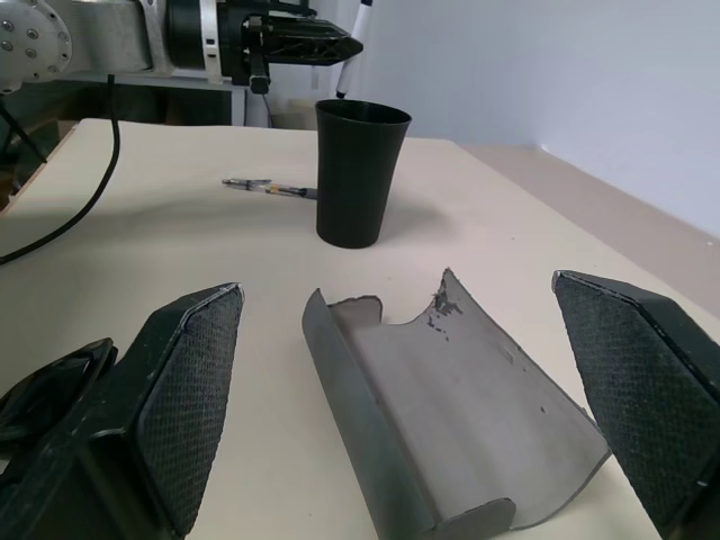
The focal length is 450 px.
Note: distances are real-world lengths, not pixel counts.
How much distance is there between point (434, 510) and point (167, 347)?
6.94 inches

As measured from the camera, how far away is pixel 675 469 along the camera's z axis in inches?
2.53

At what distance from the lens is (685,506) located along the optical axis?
6.3cm

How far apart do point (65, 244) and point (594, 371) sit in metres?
0.38

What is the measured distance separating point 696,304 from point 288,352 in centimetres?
37.7

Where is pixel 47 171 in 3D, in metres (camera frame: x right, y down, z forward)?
(-0.325, -0.100, 0.462)

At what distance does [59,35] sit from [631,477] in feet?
1.17

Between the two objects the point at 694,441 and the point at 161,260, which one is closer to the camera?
the point at 694,441

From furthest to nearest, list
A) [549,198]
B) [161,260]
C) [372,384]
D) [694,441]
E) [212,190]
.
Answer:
[549,198] → [212,190] → [161,260] → [372,384] → [694,441]

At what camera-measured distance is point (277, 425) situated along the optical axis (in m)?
0.23

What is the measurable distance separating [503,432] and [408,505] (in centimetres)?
9.2

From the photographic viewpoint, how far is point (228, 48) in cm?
31.1

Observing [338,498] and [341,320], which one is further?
[341,320]

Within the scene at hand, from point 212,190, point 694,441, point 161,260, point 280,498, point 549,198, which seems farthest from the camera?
point 549,198

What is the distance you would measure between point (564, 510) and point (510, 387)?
0.217ft

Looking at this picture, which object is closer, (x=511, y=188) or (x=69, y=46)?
(x=69, y=46)

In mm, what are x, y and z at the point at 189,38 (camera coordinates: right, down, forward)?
(-116, -157, 305)

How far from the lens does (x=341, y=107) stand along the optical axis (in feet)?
1.30

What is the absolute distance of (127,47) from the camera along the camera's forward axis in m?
0.30

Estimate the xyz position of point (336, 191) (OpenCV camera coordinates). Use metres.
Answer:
(-0.018, -0.064, 0.378)

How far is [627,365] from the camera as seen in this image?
7.5cm

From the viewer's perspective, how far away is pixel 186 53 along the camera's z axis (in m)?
0.31

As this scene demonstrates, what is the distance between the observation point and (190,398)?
0.07m
